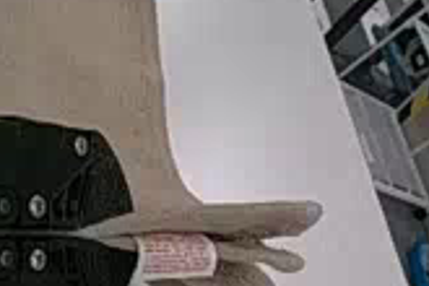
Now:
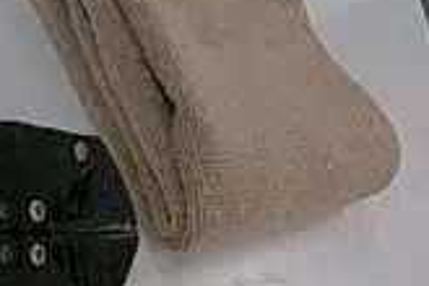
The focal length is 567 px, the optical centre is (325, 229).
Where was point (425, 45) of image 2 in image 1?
out of view
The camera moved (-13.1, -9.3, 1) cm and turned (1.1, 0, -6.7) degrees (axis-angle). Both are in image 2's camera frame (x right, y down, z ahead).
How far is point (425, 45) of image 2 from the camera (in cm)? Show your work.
Match in image 1: out of view, so can't triangulate
Depth ≈ 64.7 cm
